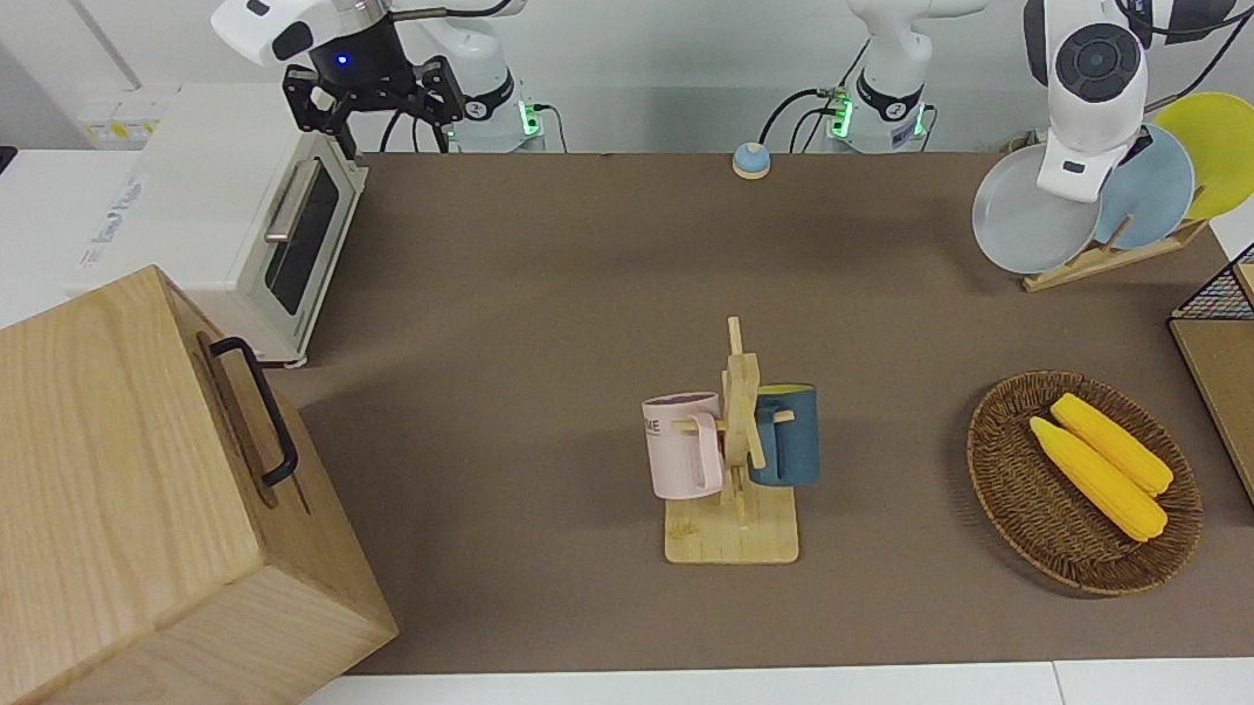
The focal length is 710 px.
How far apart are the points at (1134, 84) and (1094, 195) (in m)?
0.155
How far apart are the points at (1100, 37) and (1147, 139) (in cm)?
27.9
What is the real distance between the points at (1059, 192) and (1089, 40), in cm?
19.2
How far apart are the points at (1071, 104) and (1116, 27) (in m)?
0.075
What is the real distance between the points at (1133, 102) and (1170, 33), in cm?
8.9
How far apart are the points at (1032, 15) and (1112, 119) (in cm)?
13.7
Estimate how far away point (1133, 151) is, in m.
0.888
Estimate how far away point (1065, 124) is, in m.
0.730
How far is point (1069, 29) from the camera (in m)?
0.680
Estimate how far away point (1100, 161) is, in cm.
77.5
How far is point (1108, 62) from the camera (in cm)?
65.7
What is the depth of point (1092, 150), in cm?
76.6
